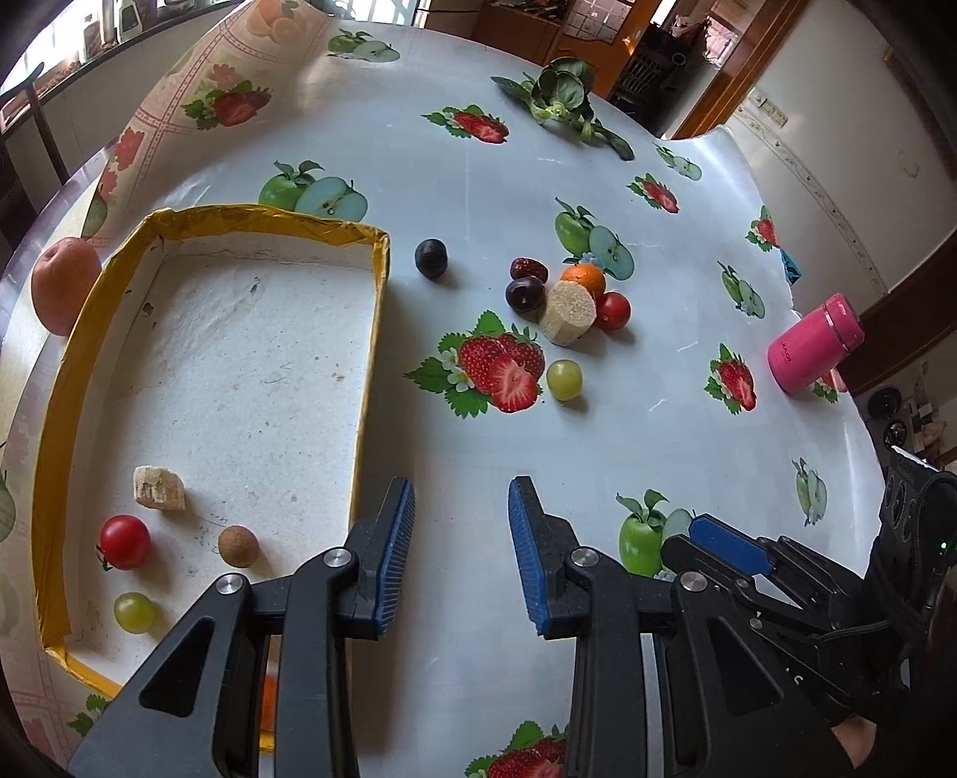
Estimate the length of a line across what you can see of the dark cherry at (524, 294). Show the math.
True size ≈ 2.8 cm
Endpoints: (506, 299), (545, 289)
Size in the image = √((545 − 506)² + (299 − 289)²) = 40 px
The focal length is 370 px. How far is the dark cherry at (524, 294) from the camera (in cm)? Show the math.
Depth = focal length × true size ÷ size in the image = 370 × 2.8 ÷ 40 = 25.9 cm
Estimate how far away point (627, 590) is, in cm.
6.5
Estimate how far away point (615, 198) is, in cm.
34.6
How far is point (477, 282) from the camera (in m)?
0.262
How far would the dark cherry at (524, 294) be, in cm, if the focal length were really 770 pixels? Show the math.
Depth = focal length × true size ÷ size in the image = 770 × 2.8 ÷ 40 = 53.9 cm
